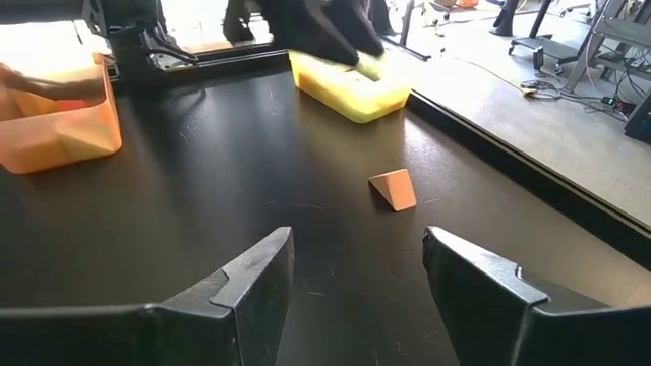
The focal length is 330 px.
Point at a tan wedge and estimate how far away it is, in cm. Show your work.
Pixel: (394, 189)
Edges: (387, 172), (398, 211)
Apparent size = sqrt((398 - 387)**2 + (211 - 172)**2) = 41 px
Actual size ~ 4.4 cm
Depth = focal length * actual size / apparent size = 330 * 4.4 / 41 = 35.4 cm
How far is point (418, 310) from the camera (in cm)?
27.1
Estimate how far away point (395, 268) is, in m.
0.300
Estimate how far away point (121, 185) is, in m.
0.361
